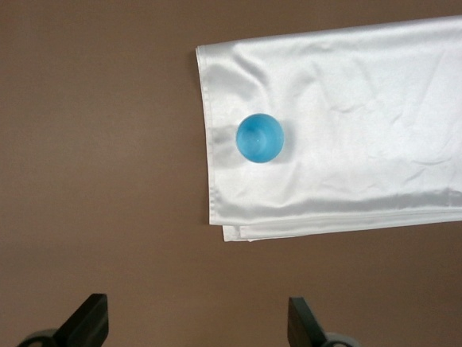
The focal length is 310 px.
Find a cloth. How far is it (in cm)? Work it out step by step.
Pixel: (370, 101)
Edges: (331, 30), (350, 229)
Size in pixels = sqrt((350 - 331)^2 + (229 - 30)^2) = 200 px
Real size ≈ 35.1 cm
Depth = focal length * real size / size in pixels = 310 * 35.1 / 200 = 54.4 cm
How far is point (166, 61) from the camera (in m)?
0.541
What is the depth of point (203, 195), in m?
0.572
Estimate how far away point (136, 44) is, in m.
0.539
